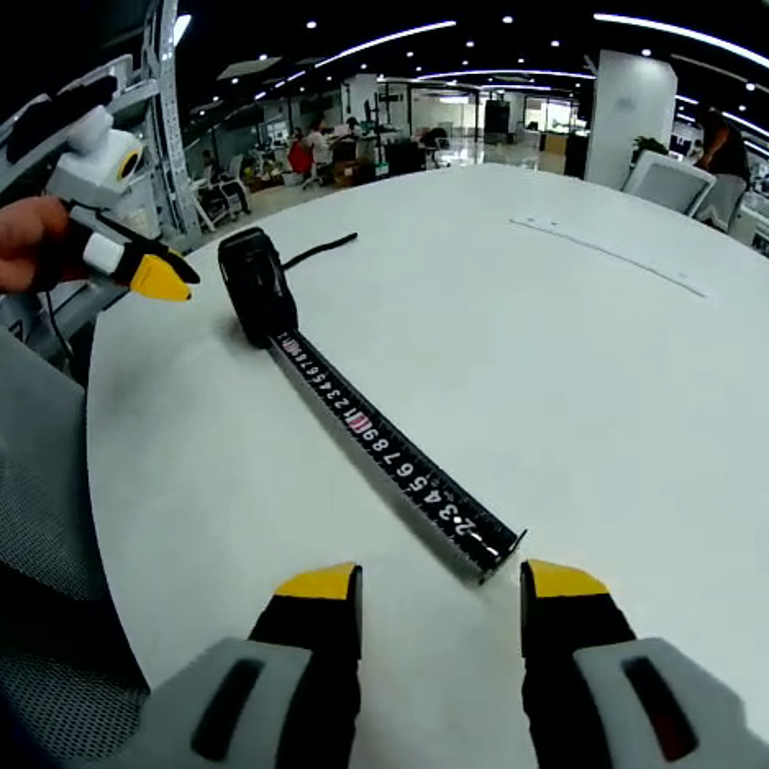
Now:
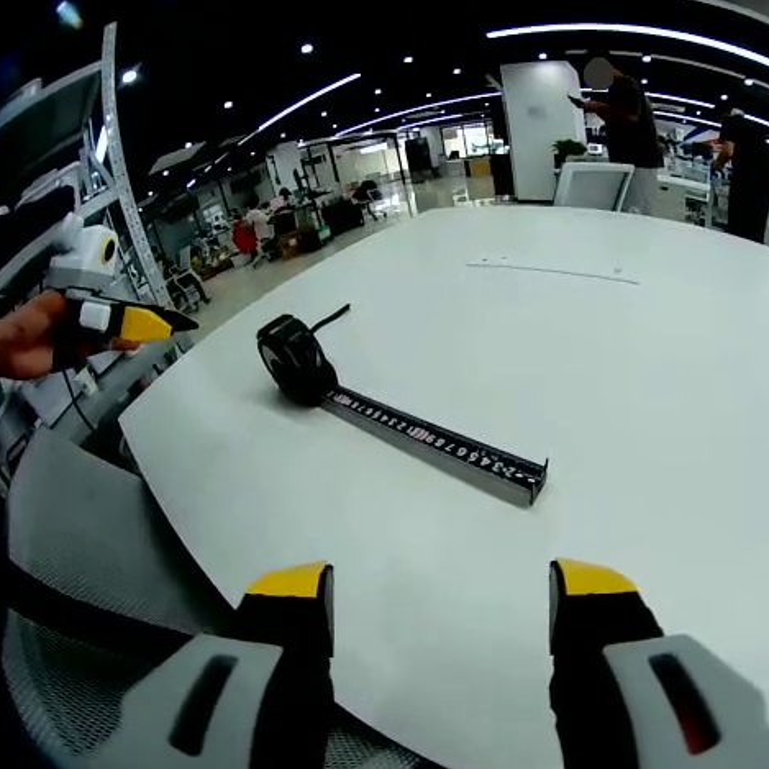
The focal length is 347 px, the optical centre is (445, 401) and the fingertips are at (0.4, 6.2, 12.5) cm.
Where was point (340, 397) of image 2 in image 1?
[290, 343]
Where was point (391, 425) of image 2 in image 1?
[329, 399]
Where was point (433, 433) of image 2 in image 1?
[377, 428]
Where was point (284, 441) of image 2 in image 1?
[217, 384]
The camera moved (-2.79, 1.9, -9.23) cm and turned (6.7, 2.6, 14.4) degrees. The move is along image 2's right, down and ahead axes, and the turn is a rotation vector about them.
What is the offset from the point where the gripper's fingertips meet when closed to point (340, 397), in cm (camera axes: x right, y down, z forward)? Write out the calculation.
Match in image 1: (290, 343)
Lens distortion: too large to triangulate
Depth by eye ≈ 32.6 cm
Right of the camera ≈ -10.2 cm
Down from the camera ≈ -0.4 cm
From the fingertips = (right, down, depth) - fingertips = (-10.2, -0.4, 32.6) - (0.4, 6.2, 12.5) = (-10.6, -6.6, 20.1) cm
Would the fingertips close on that exact spot? no
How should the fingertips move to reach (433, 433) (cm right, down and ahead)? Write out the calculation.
Match in image 1: (377, 428)
Lens distortion: small
Without the rotation = (377, 428) rotated by (-6.7, -2.6, -14.4) degrees = (373, 488)
Disparity in x = 373 - 433 = -60 px
Pixels from centre = 373 - 445 = -72 px
Depth = (focal length · move right - pixels from centre · move ahead) / disparity = (347 · (-2.79) - (-72) · (-9.23)) / (-60) = (-968.13 - 664.56) / (-60) = -1632.69 / (-60) = 27.2 cm
Right of the camera = (x - centre x) · depth / focal length = (433 - 445) · 27.2 / 347 = -0.9 cm
Down from the camera = (y - centre y) · depth / focal length = (433 - 401) · 27.2 / 347 = 2.5 cm
From the fingertips = (right, down, depth) - fingertips = (-0.9, 2.5, 27.2) - (0.4, 6.2, 12.5) = (-1.3, -3.7, 14.7) cm
Would the fingertips close on that exact spot? no
